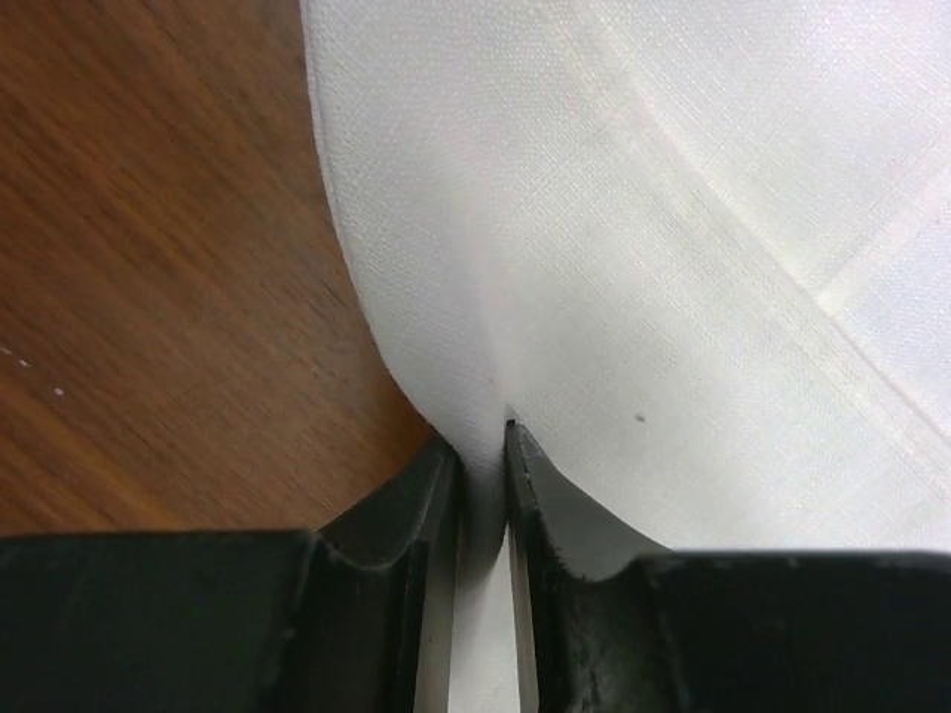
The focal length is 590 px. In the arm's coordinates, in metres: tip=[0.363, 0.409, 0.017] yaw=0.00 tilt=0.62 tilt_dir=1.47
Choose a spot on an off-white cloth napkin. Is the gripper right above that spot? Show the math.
Off-white cloth napkin: pixel (648, 226)
Going straight down, the gripper lands at: (482, 436)
Gap right in the image ~ 0.038 m
Gap up in the image ~ 0.052 m
Image right, in the arm's axes = (cos(yaw), sin(yaw)) = (cos(0.00), sin(0.00)) = (1.000, 0.000)
Image up, in the arm's axes = (-sin(yaw), cos(yaw)) = (0.000, 1.000)
Move = gap right * image right + gap up * image up = 0.038 * (1.000, 0.000) + 0.052 * (0.000, 1.000) = (0.038, 0.052) m
Target = tip + move = (0.363, 0.409) + (0.038, 0.052) = (0.401, 0.461) m
Distance to move = sqrt(0.038**2 + 0.052**2) = 0.064 m
Lined up (within 0.02 m)? 0.064 >= 0.02, so no
